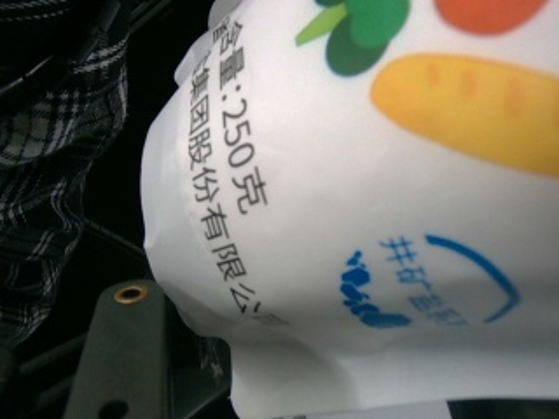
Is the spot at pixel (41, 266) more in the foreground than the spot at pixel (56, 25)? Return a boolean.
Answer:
False
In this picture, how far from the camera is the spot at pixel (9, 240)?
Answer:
Around 13.8cm
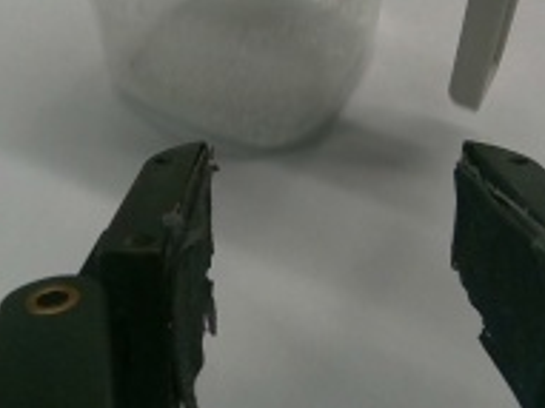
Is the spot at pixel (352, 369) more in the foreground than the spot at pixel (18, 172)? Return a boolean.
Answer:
True
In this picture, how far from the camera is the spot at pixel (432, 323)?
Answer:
Around 15.1cm
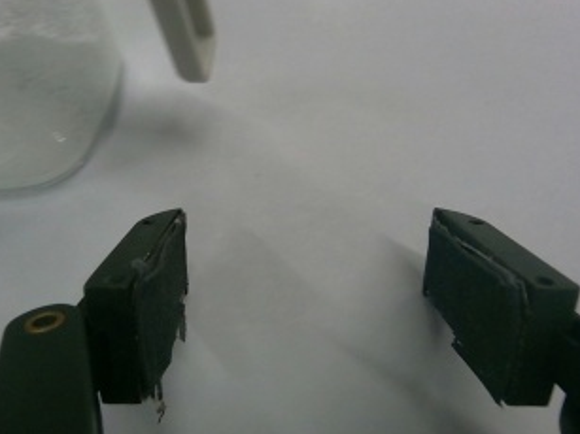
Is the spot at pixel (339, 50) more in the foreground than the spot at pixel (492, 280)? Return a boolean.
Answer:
False
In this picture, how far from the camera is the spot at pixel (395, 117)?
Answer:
Around 13.8cm
